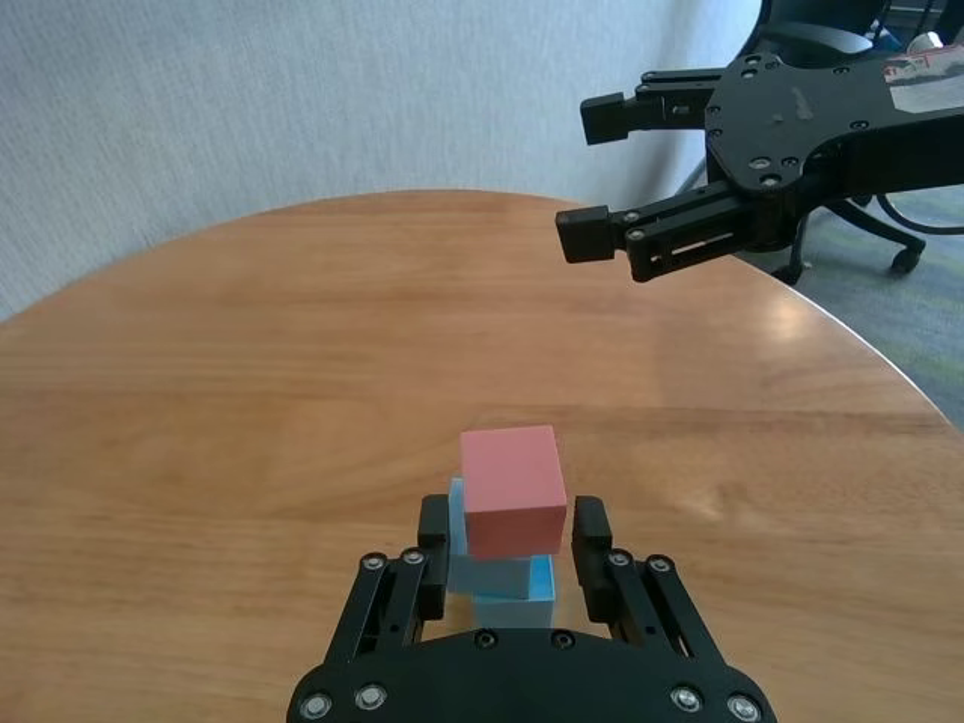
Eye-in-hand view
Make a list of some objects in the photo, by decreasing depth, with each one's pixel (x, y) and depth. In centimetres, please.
light blue cube: [488, 610]; 21.7 cm
light blue cube: [508, 577]; 20.3 cm
pink cube: [514, 490]; 17.6 cm

